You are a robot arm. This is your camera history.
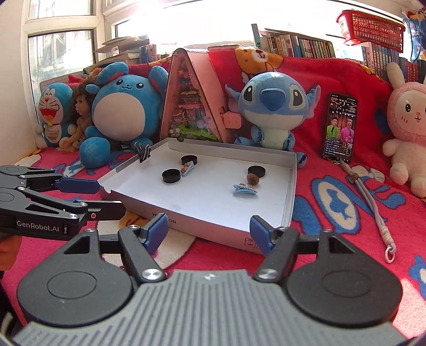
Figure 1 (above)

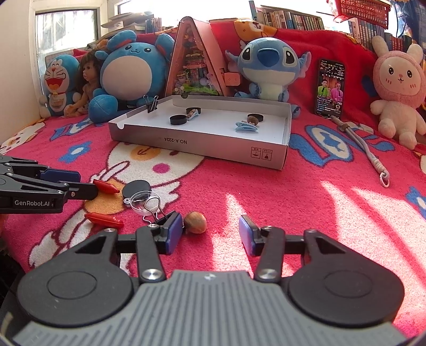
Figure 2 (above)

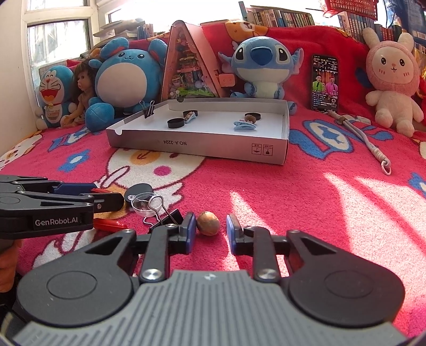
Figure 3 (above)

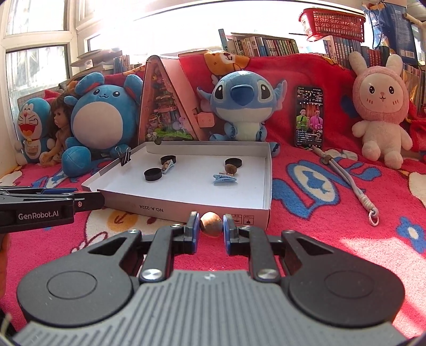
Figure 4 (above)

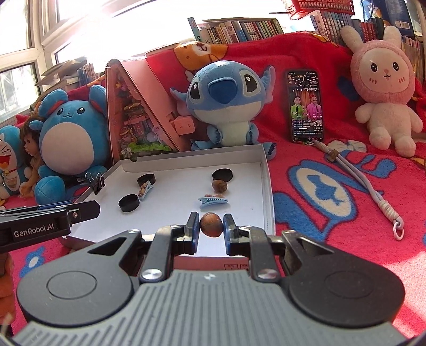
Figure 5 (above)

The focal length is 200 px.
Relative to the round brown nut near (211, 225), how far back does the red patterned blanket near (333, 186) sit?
Roughly 4.6 in.

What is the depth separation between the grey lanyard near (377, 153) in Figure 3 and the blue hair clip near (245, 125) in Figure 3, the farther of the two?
Roughly 4.3 in.

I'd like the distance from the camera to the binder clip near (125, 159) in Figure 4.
Roughly 15.7 in.

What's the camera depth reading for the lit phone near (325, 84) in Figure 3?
Roughly 16.7 in.

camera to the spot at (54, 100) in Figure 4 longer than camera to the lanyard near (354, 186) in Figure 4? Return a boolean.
True

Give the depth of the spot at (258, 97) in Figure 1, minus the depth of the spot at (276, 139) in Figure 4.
-5.3 in.

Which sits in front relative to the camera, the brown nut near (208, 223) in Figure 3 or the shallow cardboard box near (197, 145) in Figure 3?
The brown nut.

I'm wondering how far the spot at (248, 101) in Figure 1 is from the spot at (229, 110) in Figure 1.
Roughly 4.2 in.

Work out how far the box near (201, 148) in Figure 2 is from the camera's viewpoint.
Roughly 10.5 in.

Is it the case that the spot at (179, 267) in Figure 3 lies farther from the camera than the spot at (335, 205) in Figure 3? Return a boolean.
False

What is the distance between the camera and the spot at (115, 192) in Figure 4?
Roughly 10.3 in.

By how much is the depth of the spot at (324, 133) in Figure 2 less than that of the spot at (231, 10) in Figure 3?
5.6 in.

